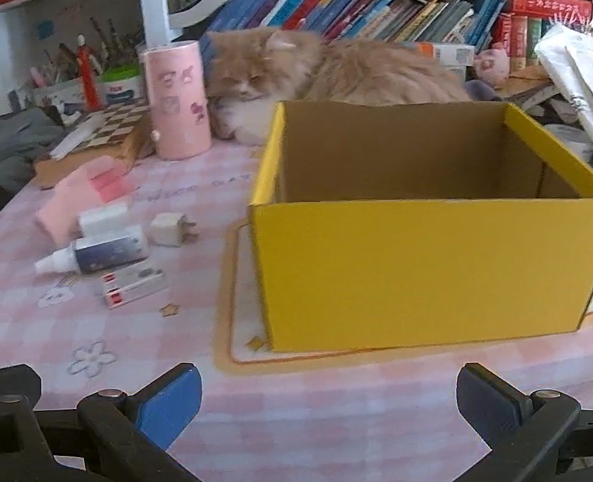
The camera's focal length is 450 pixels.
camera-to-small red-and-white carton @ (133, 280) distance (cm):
37.3
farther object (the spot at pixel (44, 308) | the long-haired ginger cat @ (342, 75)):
long-haired ginger cat @ (342, 75)
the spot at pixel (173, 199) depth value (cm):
53.1
